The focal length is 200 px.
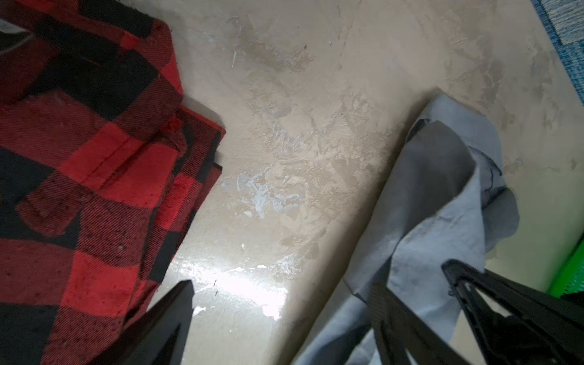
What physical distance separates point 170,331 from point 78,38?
15.1cm

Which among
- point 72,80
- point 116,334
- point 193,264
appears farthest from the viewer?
point 193,264

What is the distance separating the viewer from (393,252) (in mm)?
185

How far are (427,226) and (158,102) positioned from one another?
0.221 m

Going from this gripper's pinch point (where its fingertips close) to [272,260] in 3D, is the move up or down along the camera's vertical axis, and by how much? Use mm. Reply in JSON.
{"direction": "down", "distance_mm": 29}

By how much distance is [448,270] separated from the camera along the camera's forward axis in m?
0.175

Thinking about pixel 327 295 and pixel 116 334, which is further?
pixel 327 295

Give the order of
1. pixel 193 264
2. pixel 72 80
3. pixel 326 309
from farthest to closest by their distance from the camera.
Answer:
pixel 326 309, pixel 193 264, pixel 72 80

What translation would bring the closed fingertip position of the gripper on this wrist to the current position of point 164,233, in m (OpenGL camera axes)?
(-0.082, 0.013, -0.051)

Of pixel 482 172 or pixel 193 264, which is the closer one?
pixel 193 264

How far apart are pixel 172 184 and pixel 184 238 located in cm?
4.5

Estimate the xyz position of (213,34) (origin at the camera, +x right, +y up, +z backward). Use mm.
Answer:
(-51, 103, -158)

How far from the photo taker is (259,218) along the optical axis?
0.641 feet

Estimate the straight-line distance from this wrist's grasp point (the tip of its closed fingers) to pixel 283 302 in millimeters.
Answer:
148

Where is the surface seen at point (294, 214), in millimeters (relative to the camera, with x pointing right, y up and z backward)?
(14, -35, -205)

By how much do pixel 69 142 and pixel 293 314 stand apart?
0.236m

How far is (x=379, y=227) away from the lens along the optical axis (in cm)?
20.1

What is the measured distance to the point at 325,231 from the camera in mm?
221

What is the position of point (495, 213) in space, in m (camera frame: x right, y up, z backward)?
(0.275, -0.045, -0.260)

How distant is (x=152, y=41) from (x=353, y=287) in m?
0.243

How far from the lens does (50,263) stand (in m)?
0.118

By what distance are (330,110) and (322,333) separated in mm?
207

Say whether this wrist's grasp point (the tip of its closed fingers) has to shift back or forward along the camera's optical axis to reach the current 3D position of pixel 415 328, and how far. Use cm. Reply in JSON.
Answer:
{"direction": "back", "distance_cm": 2.6}

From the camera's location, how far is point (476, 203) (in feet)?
0.542

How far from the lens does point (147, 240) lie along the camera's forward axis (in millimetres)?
137

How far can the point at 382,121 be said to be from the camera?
0.715 feet

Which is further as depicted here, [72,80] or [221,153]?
[221,153]
